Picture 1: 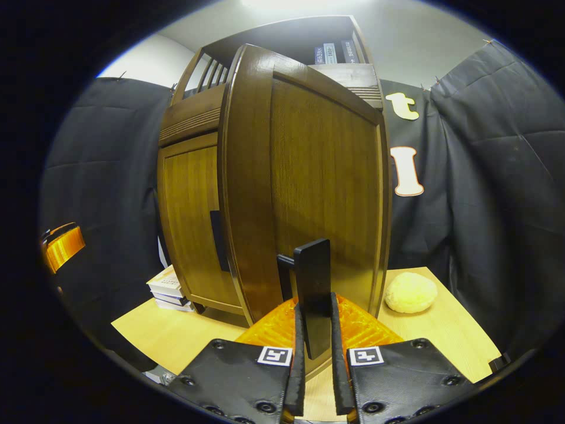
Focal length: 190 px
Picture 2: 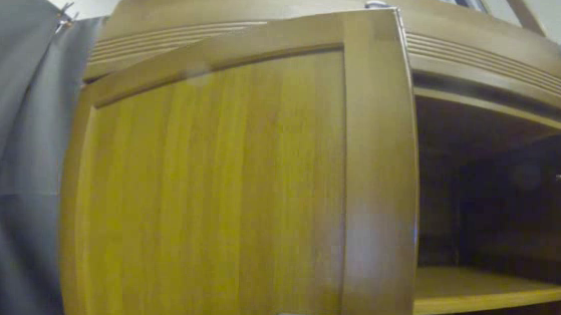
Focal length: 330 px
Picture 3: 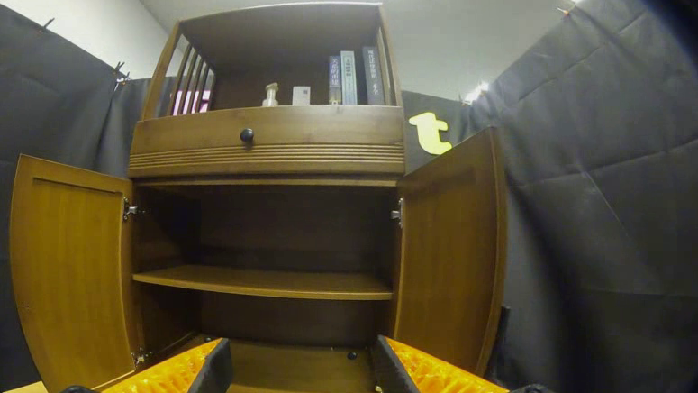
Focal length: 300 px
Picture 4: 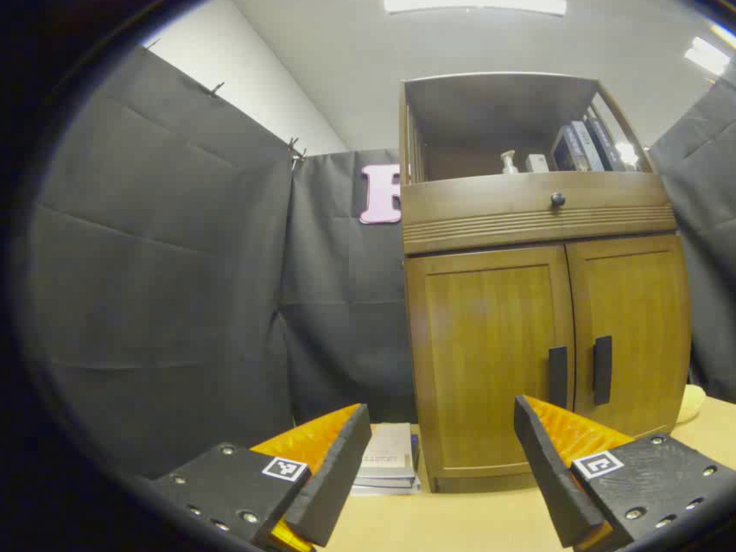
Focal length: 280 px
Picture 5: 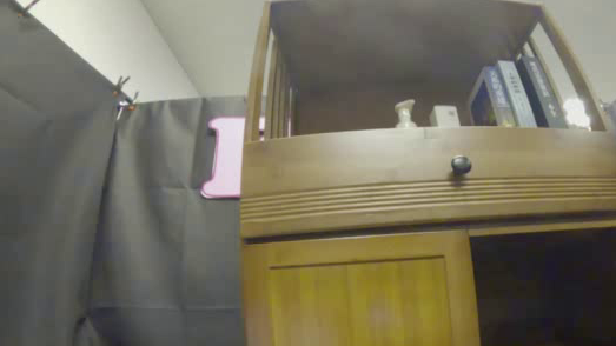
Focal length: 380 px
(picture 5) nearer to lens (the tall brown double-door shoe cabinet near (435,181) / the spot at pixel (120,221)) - The tall brown double-door shoe cabinet near (435,181).
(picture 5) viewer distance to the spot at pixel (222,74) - 287.6cm.
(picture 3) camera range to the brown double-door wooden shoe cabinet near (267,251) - 83.3cm.
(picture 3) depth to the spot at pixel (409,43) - 161.7cm.
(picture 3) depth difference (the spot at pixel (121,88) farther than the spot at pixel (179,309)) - 29.3cm.
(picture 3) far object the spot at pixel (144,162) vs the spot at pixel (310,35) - The spot at pixel (310,35).
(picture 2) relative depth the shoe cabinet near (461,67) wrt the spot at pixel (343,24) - 10.9cm.
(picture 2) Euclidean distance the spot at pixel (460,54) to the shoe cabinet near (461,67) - 2.6cm.
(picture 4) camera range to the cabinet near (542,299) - 39.6cm.
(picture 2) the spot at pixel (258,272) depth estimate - 17.0cm.
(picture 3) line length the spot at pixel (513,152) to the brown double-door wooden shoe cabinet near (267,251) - 106.5cm.
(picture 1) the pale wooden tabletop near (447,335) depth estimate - 25.9cm.
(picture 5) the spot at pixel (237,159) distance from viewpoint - 132.0cm.
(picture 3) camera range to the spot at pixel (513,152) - 108.8cm.
